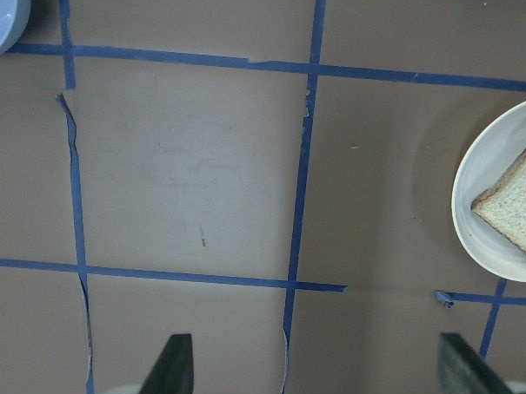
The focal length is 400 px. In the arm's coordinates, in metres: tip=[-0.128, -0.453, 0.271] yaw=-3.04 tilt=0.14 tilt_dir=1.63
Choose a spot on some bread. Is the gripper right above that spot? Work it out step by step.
Bread: at (515, 206)
Spot straight below the gripper: (294, 187)
Offset right in the picture ≈ 0.225 m
Offset up in the picture ≈ -0.019 m
Picture right, in the arm's axes = (cos(yaw), sin(yaw)) = (cos(-3.04), sin(-3.04)) = (-0.995, -0.101)
Picture up, in the arm's axes = (-sin(yaw), cos(yaw)) = (0.101, -0.995)
Move = offset right · picture right + offset up · picture up = 0.225 · (-0.995, -0.101) + (-0.019) · (0.101, -0.995) = (-0.226, -0.004) m
Target = tip + move = (-0.128, -0.453) + (-0.226, -0.004) = (-0.354, -0.457) m
Length of the move = √((-0.226)² + (-0.004)²) = 0.226 m
Lined up (within 0.02 m)? 0.226 ≥ 0.02, so no
